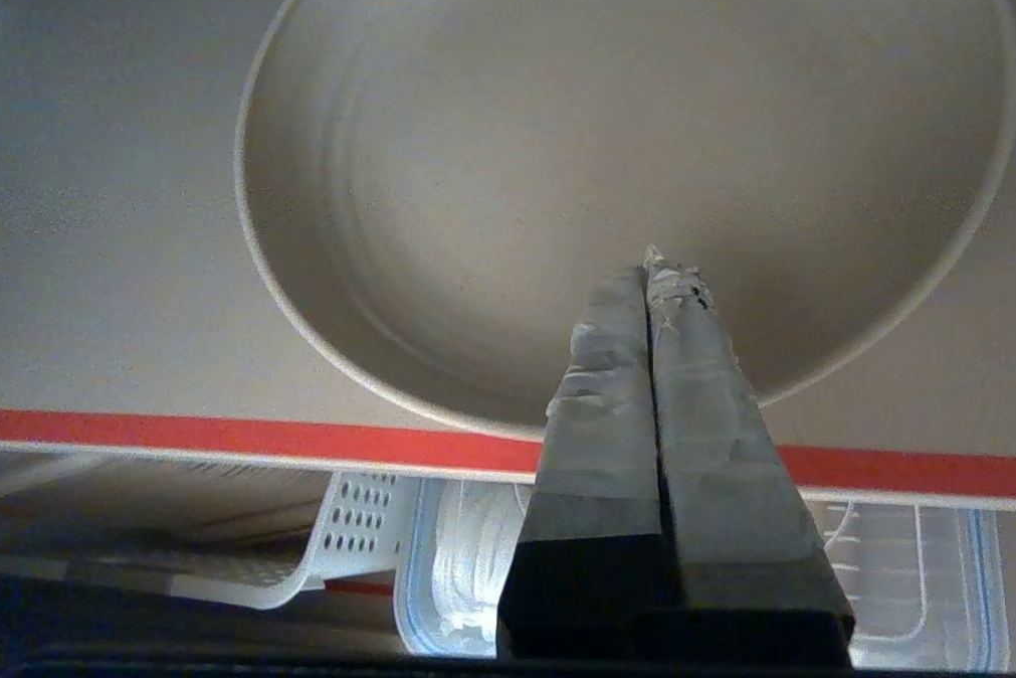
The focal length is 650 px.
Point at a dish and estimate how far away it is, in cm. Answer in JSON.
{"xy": [569, 135], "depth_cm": 20.2}
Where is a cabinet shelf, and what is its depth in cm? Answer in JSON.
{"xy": [197, 435], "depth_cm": 18.6}
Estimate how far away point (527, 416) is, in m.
0.147
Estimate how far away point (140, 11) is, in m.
0.256
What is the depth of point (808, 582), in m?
0.066
